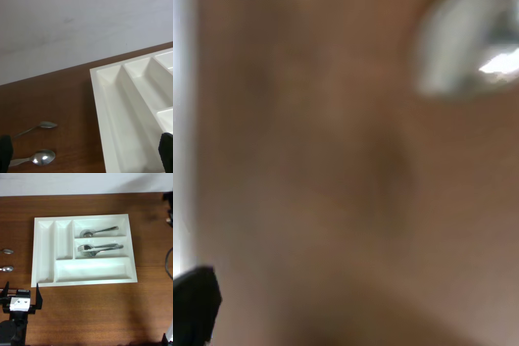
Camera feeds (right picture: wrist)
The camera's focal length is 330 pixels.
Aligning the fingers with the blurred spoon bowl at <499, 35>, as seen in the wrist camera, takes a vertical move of 6.2 cm up.
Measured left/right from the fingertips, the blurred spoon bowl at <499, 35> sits 5.2 cm right.
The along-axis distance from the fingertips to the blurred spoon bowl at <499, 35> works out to 7.4 cm.
